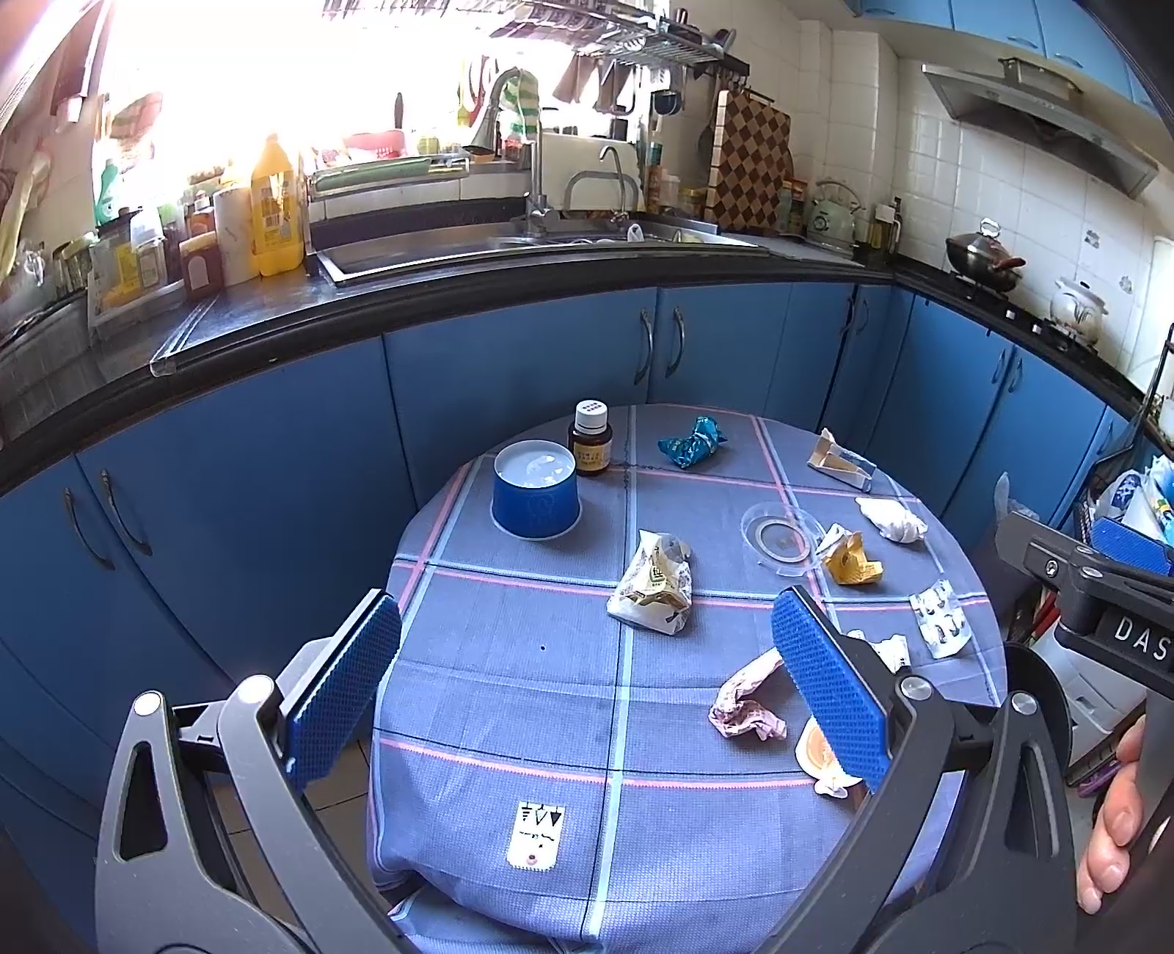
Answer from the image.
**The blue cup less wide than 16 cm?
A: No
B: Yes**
B: Yes

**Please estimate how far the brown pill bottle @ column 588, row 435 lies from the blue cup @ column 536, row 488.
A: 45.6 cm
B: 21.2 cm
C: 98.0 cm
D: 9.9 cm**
D: 9.9 cm

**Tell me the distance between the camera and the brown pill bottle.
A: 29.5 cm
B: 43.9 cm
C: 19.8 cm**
B: 43.9 cm

